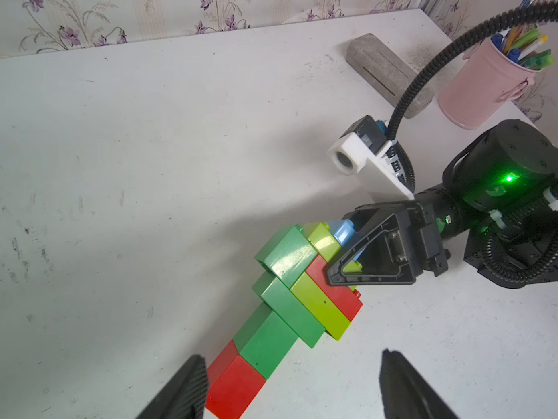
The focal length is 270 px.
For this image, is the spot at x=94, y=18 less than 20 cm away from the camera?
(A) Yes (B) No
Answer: B
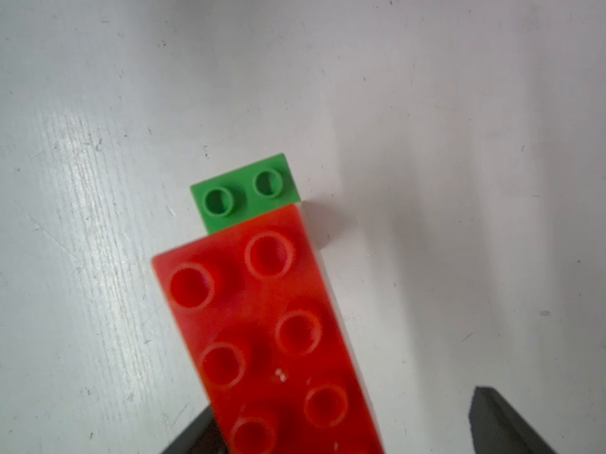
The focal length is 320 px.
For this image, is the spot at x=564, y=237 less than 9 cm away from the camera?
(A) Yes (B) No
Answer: B
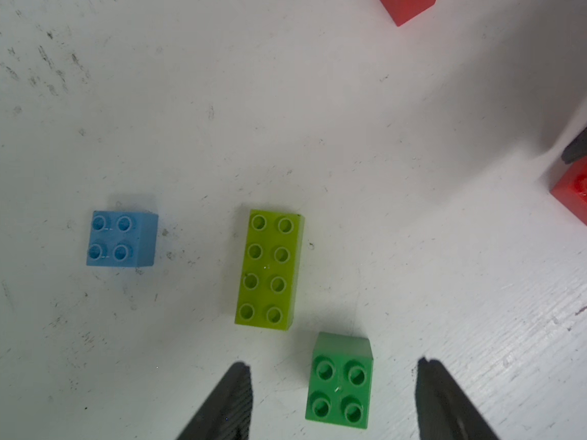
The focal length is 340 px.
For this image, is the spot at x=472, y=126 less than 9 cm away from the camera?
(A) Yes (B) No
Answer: B
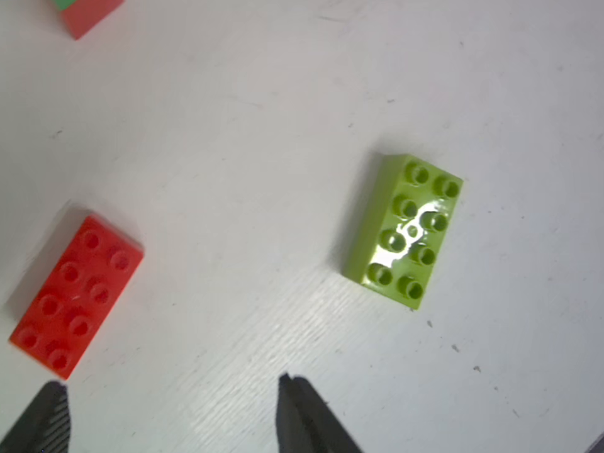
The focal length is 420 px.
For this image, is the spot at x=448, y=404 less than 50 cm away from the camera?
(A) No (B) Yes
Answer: B
